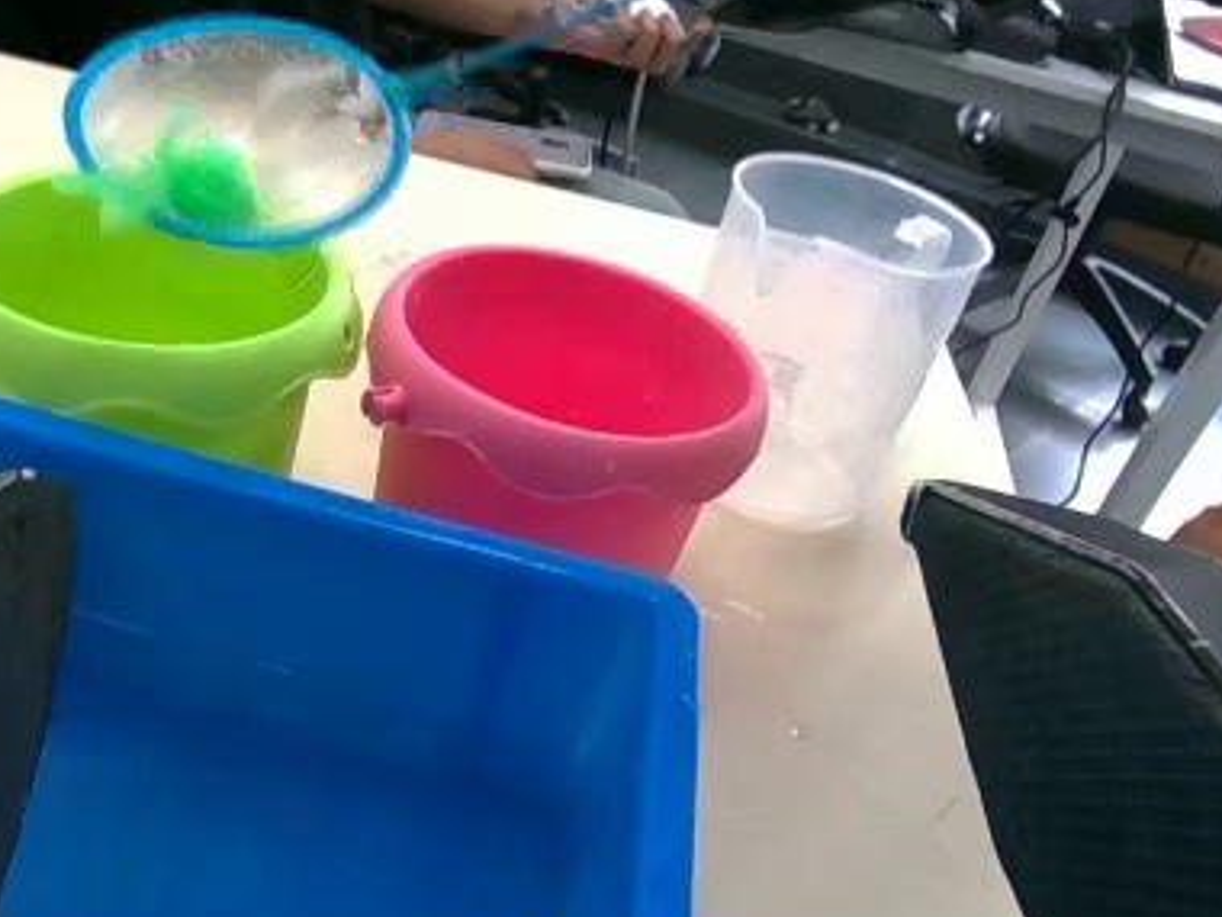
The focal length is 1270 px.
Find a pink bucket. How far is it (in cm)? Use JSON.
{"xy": [615, 448], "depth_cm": 30.2}
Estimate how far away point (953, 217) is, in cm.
39.0
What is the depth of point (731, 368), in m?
0.36
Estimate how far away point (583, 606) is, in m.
0.28
